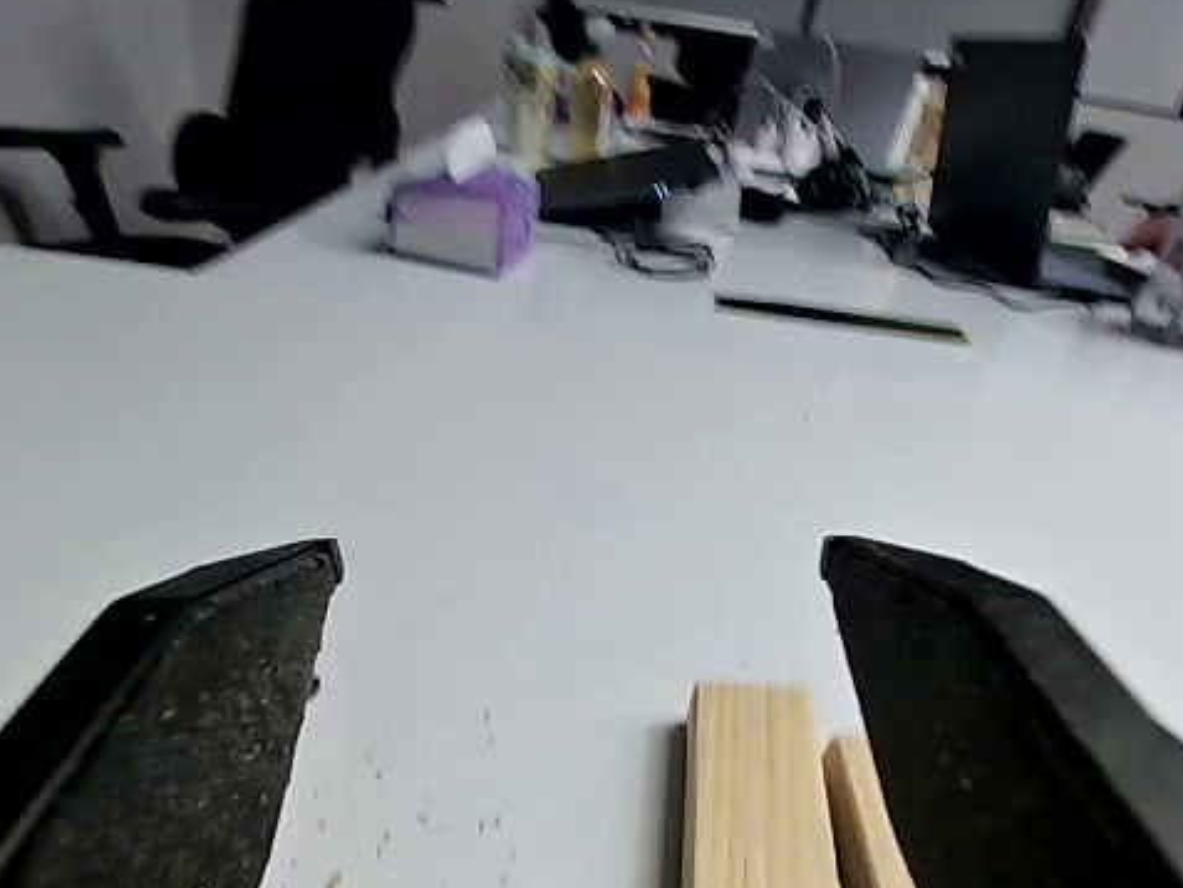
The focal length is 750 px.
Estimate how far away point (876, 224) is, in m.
1.069
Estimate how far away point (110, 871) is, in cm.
5.6
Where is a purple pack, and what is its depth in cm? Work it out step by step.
Position in the image: (472, 224)
Opposite edges: (451, 263), (471, 176)
Apparent span = √((471 − 451)² + (263 − 176)²) = 89 px
Physical span ≈ 7.1 cm
Distance = focal length × physical span ÷ apparent span = 750 × 7.1 ÷ 89 = 59.8 cm
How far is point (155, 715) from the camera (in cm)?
6.1
